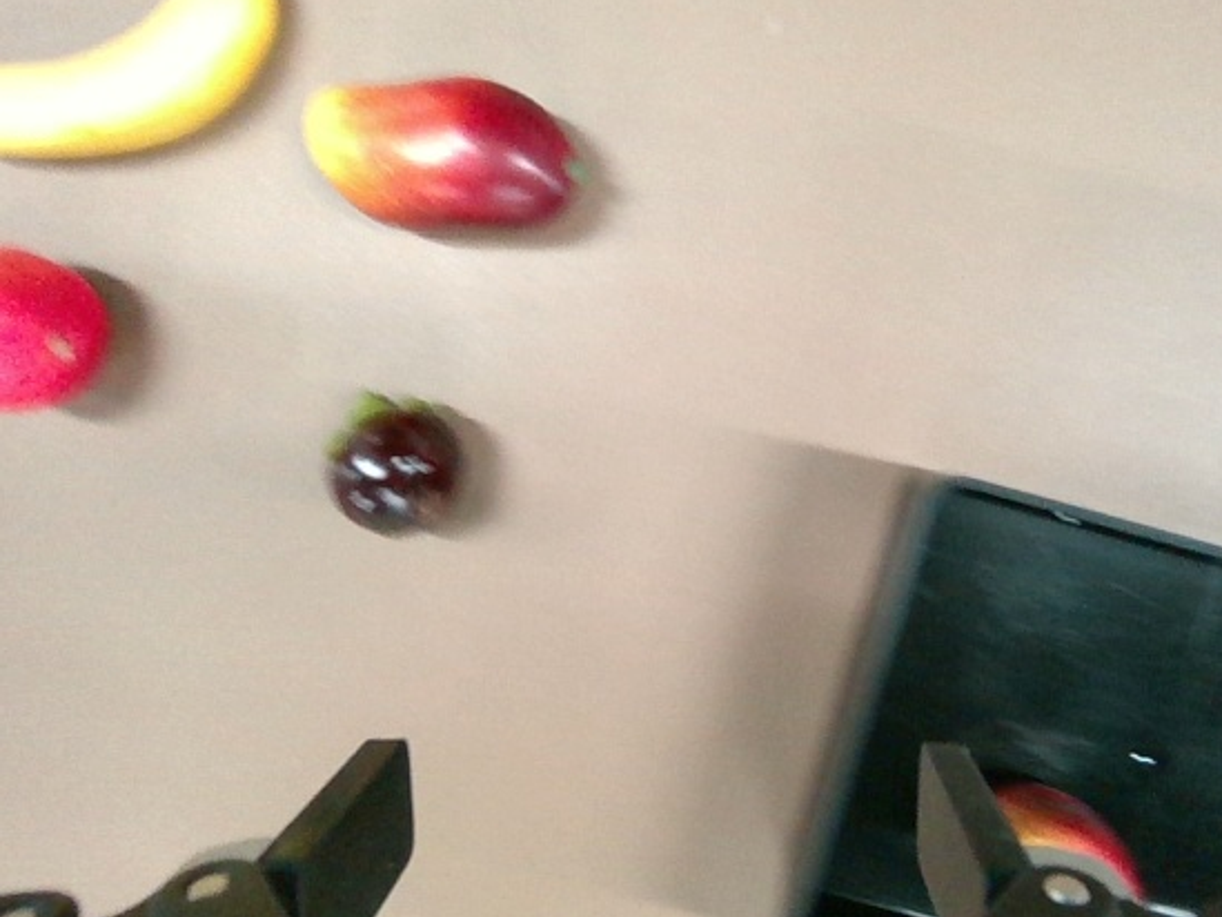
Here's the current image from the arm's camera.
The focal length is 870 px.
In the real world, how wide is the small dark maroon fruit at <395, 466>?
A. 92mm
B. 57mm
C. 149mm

B. 57mm

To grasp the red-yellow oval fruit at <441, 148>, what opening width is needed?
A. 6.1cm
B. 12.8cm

A. 6.1cm

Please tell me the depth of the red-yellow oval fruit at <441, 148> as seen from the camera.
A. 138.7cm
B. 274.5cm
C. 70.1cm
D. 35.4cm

D. 35.4cm

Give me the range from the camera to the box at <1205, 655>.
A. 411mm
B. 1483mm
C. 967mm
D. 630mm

A. 411mm

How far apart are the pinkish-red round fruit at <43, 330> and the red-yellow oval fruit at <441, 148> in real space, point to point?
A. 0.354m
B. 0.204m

B. 0.204m

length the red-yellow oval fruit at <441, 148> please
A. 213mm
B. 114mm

B. 114mm

